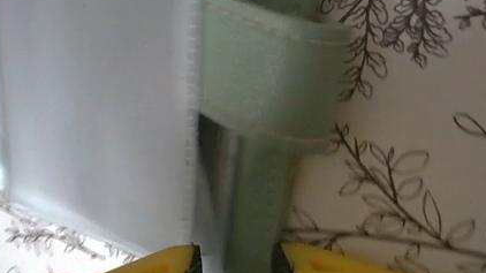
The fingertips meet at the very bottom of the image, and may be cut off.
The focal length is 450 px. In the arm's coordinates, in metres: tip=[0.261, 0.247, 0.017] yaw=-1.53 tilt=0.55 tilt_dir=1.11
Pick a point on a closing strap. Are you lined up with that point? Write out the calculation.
Closing strap: at (264, 82)
Spot straight below the gripper: (243, 260)
Error right in the picture ≈ 0.010 m
Error up in the picture ≈ 0.040 m
Picture right, in the arm's axes = (cos(yaw), sin(yaw)) = (cos(-1.53), sin(-1.53)) = (0.041, -0.999)
Picture up, in the arm's axes = (-sin(yaw), cos(yaw)) = (0.999, 0.041)
Move = error right · picture right + error up · picture up = 0.010 · (0.041, -0.999) + 0.040 · (0.999, 0.041) = (0.040, -0.008) m
Goal = tip + move = (0.261, 0.247) + (0.040, -0.008) = (0.301, 0.239) m
Distance to move = √(0.040² + (-0.008)²) = 0.041 m
Lined up (within 0.02 m)? 0.041 ≥ 0.02, so no
